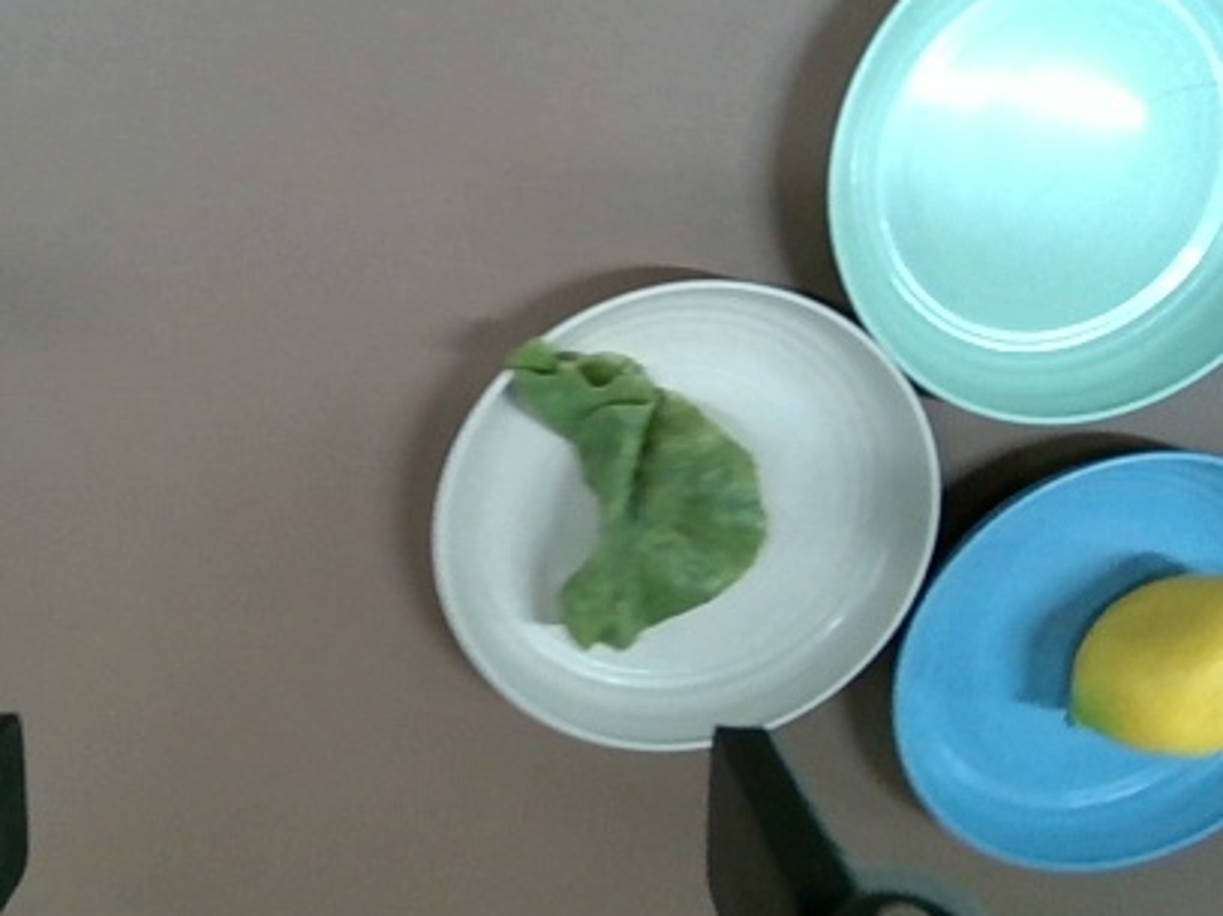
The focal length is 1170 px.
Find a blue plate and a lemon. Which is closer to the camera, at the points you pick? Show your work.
Blue plate: pixel (990, 734), depth ≈ 50.3 cm
Lemon: pixel (1185, 665), depth ≈ 44.8 cm
Comparison: 44.8 < 50.3
Closer to the camera: lemon
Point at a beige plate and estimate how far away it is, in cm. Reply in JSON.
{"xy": [830, 602], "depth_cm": 47.3}
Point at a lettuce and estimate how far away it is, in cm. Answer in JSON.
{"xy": [650, 491], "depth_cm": 45.1}
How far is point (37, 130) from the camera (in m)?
0.417
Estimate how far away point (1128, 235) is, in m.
0.447
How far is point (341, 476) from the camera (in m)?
0.462
